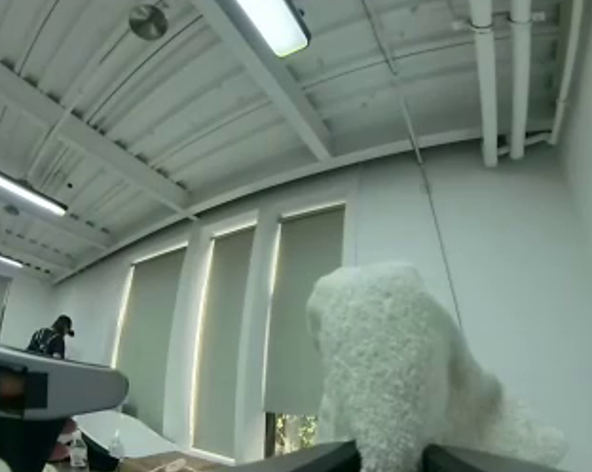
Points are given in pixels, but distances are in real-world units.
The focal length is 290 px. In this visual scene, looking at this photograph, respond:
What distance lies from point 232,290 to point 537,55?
9.919 ft

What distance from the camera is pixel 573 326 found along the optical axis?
0.97m

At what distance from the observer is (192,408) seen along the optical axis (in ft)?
8.12

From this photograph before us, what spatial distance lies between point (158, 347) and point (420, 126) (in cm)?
326.1

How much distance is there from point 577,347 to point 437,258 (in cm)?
99.5

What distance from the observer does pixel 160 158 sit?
9.209 feet

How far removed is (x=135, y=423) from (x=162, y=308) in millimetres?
1245

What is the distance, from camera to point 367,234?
2033 millimetres

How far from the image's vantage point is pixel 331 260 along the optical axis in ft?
7.33

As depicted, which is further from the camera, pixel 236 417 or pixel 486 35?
pixel 236 417

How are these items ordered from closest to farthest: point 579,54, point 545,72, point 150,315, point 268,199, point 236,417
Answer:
1. point 579,54
2. point 545,72
3. point 236,417
4. point 268,199
5. point 150,315

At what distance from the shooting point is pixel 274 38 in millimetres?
1359

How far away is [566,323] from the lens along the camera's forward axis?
1009 millimetres

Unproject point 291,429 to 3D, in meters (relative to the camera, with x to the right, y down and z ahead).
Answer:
(-0.117, 1.497, 1.970)

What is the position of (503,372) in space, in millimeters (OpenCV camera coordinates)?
(1069, 707, 1112)

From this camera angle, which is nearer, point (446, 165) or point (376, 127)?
point (446, 165)

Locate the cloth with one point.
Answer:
[391, 363]

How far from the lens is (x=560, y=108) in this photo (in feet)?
3.73
